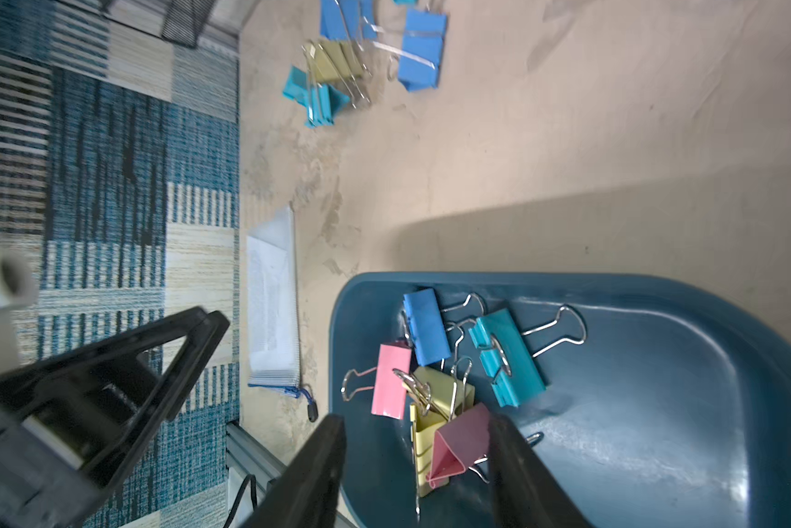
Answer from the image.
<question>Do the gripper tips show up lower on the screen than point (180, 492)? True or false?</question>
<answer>False.</answer>
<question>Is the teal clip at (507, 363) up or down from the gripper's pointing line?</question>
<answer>Shift down.</answer>
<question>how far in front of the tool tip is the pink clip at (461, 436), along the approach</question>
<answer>The pink clip at (461, 436) is 0.060 metres ahead.</answer>
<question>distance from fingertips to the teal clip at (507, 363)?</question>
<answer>0.104 metres in a straight line.</answer>
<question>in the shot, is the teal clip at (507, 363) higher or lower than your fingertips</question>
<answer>In the shot, the teal clip at (507, 363) appears higher than the fingertips.</answer>
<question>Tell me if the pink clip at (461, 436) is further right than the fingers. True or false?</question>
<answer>True.</answer>
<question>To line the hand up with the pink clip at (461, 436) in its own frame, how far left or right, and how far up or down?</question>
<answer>Move the gripper 0.027 metres right and 0.085 metres down.</answer>
